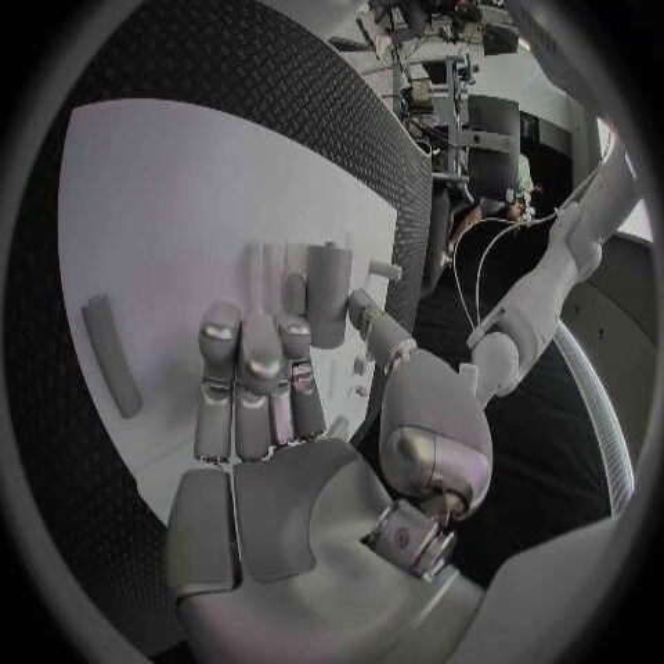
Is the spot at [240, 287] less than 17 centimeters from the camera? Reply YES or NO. YES.
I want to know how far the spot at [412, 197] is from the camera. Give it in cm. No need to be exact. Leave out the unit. 38
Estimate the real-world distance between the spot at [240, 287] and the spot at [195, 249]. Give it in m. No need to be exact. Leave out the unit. 0.04
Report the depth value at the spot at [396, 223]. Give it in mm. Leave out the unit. 331
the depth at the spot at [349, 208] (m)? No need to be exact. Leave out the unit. 0.20
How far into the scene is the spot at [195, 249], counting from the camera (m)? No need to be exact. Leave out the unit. 0.09
